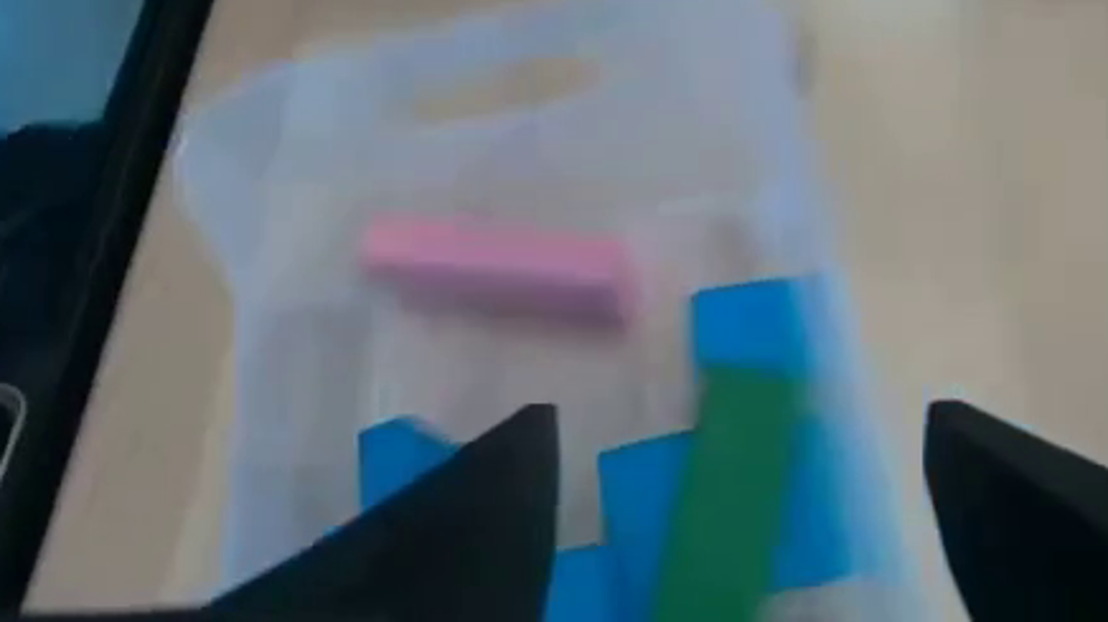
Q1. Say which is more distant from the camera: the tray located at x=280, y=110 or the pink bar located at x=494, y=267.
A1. tray

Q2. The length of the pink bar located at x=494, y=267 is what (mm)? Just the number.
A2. 74

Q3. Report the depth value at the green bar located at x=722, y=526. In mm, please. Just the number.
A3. 178

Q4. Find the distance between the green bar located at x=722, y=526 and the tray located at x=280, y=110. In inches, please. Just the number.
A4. 8.8

